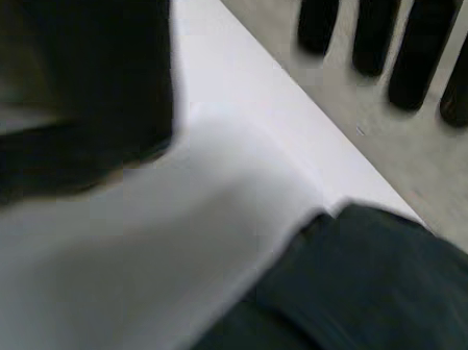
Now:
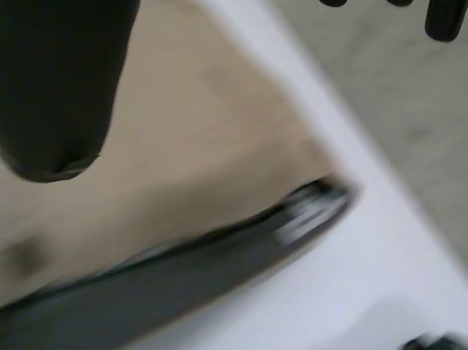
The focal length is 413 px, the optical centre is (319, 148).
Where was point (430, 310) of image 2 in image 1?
[331, 195]
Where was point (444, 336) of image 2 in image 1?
[352, 202]
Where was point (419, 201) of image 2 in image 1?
[304, 81]
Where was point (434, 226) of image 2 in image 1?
[326, 110]
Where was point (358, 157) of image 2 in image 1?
[213, 20]
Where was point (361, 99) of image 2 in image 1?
out of view
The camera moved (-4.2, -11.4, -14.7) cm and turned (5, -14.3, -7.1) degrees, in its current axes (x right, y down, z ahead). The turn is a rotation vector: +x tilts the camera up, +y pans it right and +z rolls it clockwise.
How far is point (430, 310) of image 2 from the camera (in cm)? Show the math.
In image 1: (331, 195)
Lens distortion: small
With the camera's turn undone = (331, 195) rotated by (-5, 14.3, 7.1) degrees = (429, 242)
Shift in y = 242 - 310 = -68 px
Pixels from centre = 242 - 148 = 94 px
Depth = (focal length * move down - pixels from centre * move ahead) / shift = (413 * (-11.4) - 94 * (-14.7)) / (-68) = (-4708.2 - (-1381.8)) / (-68) = -3326.4 / (-68) = 48.9 cm
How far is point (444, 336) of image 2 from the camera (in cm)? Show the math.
In image 1: (352, 202)
Lens distortion: small
With the camera's turn undone = (352, 202) rotated by (-5, 14.3, 7.1) degrees = (451, 254)
Shift in y = 254 - 336 = -82 px
Pixels from centre = 254 - 148 = 106 px
Depth = (focal length * move down - pixels from centre * move ahead) / shift = (413 * (-11.4) - 106 * (-14.7)) / (-82) = (-4708.2 - (-1558.2)) / (-82) = -3150 / (-82) = 38.4 cm
